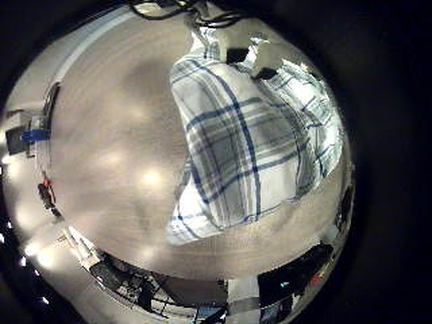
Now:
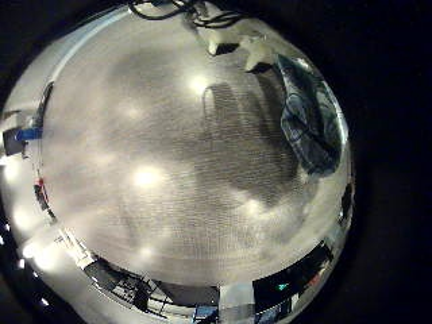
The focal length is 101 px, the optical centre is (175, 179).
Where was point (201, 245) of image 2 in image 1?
[210, 240]
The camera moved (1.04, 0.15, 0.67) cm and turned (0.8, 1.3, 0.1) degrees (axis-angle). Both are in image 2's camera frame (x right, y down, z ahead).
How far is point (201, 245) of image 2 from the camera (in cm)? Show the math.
Match in image 1: (210, 240)
Lens distortion: too large to triangulate
Depth by eye ≈ 9.7 cm
